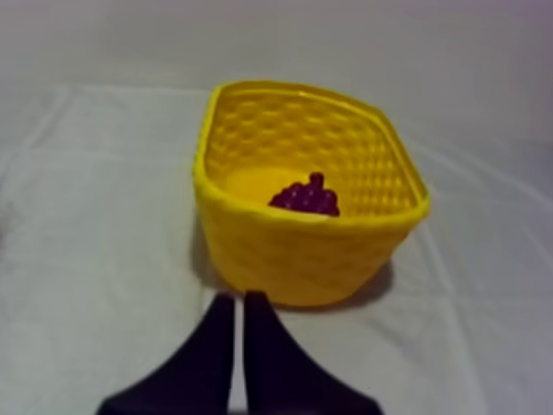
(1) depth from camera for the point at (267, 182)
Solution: 475 millimetres.
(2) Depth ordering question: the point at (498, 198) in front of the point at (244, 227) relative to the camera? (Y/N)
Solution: N.
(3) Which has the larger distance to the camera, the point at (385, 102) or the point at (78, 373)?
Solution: The point at (385, 102).
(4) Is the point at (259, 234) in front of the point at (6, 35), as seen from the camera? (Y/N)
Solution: Y.
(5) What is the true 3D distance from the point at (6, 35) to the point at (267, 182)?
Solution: 502 millimetres.
